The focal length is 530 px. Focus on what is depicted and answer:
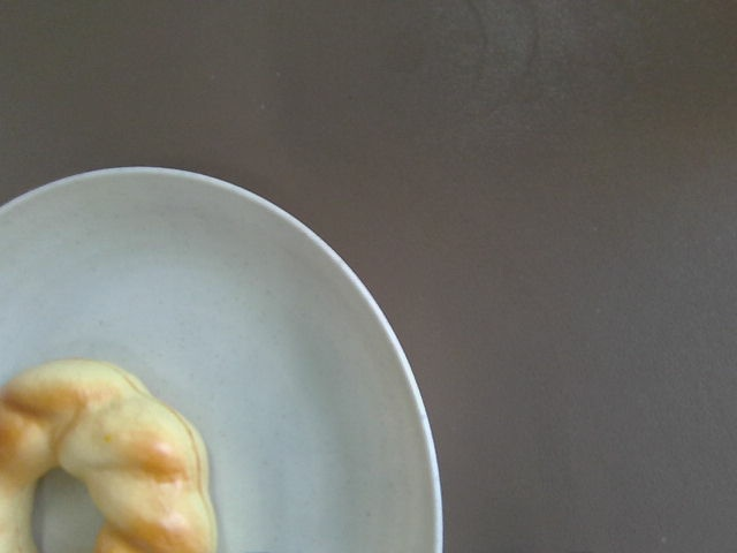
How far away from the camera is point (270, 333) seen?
17.6 centimetres

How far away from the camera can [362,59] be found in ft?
0.610

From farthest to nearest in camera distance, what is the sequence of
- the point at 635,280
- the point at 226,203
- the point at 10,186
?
the point at 10,186 > the point at 226,203 > the point at 635,280

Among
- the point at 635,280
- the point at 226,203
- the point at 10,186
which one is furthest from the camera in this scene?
the point at 10,186

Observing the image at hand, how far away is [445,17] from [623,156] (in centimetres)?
7.5

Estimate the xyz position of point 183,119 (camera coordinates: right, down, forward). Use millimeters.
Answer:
(-70, -58, 200)

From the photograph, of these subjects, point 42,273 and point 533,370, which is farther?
point 42,273

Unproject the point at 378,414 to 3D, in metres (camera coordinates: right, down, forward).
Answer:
(0.003, 0.043, 0.163)

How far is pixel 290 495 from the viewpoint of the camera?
168 millimetres

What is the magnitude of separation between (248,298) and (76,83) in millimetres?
120

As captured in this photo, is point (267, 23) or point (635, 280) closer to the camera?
point (635, 280)

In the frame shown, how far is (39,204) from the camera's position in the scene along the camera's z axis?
7.33 inches

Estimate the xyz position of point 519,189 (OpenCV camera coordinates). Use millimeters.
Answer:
(48, -27, 169)

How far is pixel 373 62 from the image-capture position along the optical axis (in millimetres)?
185

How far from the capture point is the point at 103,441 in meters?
0.157

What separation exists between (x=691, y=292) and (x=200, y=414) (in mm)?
157

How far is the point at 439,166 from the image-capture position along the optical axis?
0.175m

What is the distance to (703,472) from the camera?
14.8 cm

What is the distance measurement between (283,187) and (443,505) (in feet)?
0.383

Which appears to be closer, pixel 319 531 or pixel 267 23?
pixel 319 531

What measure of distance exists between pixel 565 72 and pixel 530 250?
0.058 m

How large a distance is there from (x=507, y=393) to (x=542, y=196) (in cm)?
6.2

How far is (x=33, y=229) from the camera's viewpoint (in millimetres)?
189
